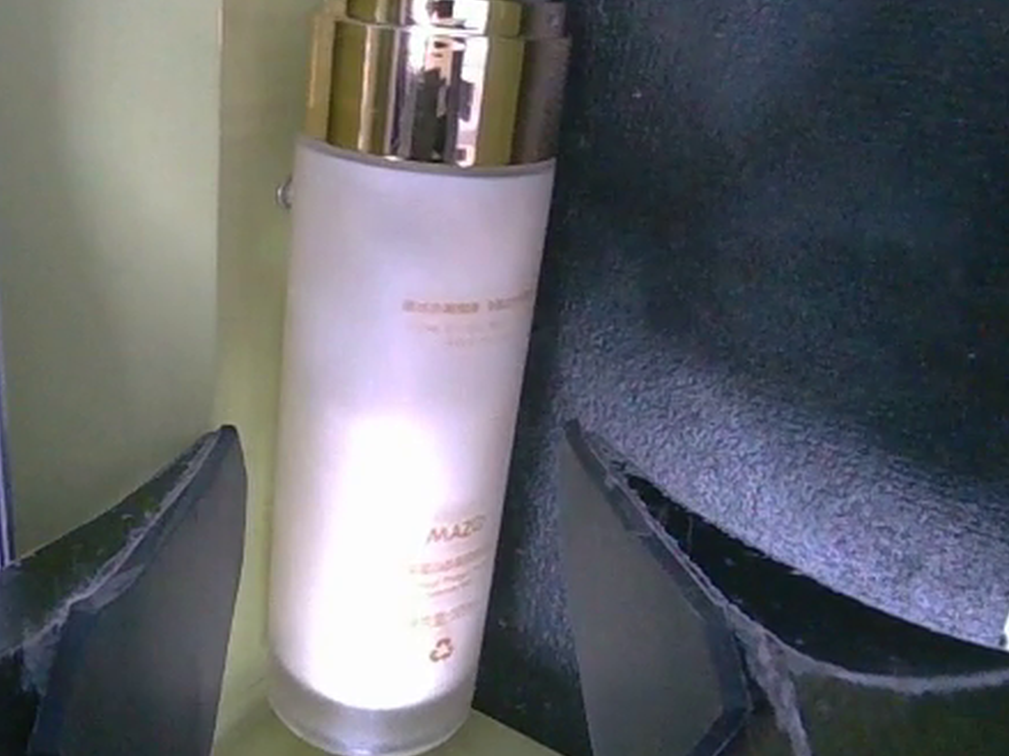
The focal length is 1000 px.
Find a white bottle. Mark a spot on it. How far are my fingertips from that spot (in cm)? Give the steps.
Where the fingertips would meet: pixel (400, 453), depth ≈ 15.0 cm
White bottle: pixel (419, 198), depth ≈ 14.4 cm
Forward = object depth - fingertip depth = 14.4 - 15.0 = -0.6 cm
Right of the fingertips ≈ 0.3 cm
Down from the fingertips ≈ -3.7 cm
Straight-line distance = √(forward² + right² + down²) = √((-0.6)² + 0.3² + (-3.7)²) = 3.8 cm
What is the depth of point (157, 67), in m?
0.12
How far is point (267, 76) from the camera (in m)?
0.15
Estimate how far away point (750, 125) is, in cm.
15.7
